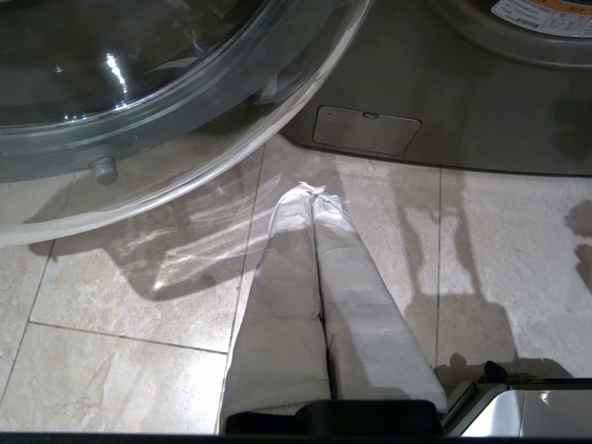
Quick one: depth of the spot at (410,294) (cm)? It's about 69.1 centimeters away.
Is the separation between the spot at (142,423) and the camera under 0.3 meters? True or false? false
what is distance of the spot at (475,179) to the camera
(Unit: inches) The camera is 30.4 inches from the spot at (475,179).
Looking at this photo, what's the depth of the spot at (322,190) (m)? The spot at (322,190) sits about 0.745 meters away.
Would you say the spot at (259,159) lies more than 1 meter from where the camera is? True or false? false
